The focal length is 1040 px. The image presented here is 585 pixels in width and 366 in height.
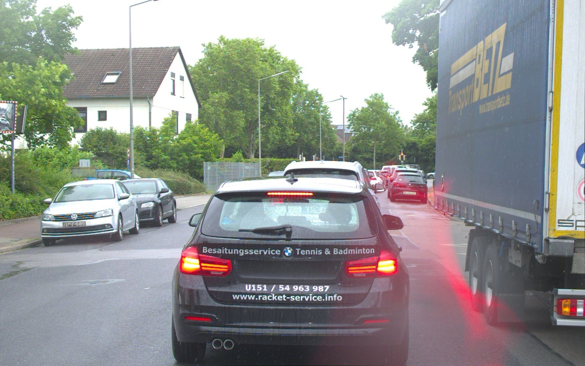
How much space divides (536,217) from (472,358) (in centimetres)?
138

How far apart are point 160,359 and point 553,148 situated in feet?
9.98

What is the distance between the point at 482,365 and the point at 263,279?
209cm

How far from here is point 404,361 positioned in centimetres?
752

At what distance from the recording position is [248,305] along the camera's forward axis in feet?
23.0

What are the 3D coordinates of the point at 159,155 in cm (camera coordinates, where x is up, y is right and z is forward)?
(149, -829, 6616)

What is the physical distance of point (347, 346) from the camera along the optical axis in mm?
6976

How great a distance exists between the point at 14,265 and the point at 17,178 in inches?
558

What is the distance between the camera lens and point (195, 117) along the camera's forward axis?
77775 mm

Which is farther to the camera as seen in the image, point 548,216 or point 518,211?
point 518,211

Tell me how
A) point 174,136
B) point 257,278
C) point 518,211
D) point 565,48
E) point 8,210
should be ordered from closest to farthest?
1. point 257,278
2. point 565,48
3. point 518,211
4. point 8,210
5. point 174,136

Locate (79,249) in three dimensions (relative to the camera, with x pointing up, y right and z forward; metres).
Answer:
(-1.37, -4.12, 20.42)

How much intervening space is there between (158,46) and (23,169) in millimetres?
39086

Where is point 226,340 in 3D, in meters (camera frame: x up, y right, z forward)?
(-1.08, -0.43, 7.00)

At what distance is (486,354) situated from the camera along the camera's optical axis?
8.66 m

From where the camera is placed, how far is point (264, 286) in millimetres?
7021

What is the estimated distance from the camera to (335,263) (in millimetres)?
6991

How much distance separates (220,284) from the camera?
7.05m

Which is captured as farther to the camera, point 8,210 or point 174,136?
point 174,136

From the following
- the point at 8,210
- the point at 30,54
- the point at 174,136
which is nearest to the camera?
the point at 8,210

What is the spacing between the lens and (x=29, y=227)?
88.3ft

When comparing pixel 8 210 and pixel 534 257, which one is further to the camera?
pixel 8 210

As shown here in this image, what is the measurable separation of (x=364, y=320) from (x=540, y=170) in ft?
5.39
